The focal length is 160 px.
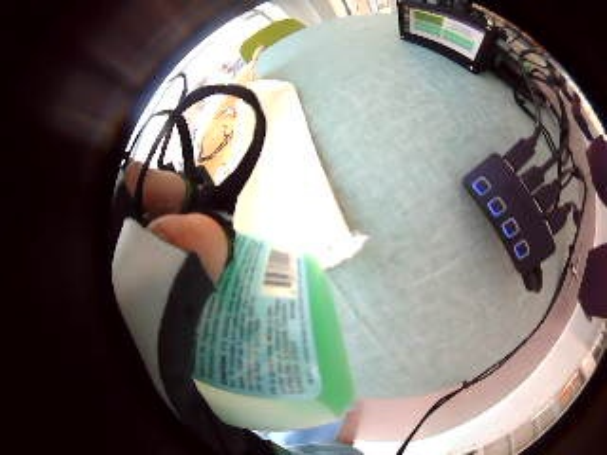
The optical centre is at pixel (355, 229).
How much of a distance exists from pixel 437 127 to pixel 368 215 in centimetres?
10.6

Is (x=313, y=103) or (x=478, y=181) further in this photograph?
(x=313, y=103)

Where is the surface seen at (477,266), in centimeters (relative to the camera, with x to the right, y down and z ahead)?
(10.7, 3.3, 10.7)

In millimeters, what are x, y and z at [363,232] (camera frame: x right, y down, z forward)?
(6, 2, 132)

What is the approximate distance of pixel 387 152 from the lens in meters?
0.13

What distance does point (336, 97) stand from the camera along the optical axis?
13.8 cm

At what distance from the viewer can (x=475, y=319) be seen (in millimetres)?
105

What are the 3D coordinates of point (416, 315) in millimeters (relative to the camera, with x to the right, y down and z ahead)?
(56, 80, 122)

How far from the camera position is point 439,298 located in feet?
0.38

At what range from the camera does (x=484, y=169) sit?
0.285ft

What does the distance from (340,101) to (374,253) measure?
17.0 cm

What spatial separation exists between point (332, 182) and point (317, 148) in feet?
0.15

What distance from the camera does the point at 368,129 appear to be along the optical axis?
0.428 feet

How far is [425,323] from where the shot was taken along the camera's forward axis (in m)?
0.12

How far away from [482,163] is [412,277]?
0.366 feet

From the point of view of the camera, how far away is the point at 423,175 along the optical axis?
11.8 cm

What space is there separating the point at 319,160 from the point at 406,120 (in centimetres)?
9.4

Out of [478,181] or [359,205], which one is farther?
[359,205]

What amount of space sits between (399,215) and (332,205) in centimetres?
5.7

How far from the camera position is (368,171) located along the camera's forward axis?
131 mm

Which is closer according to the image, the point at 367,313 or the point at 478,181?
the point at 478,181
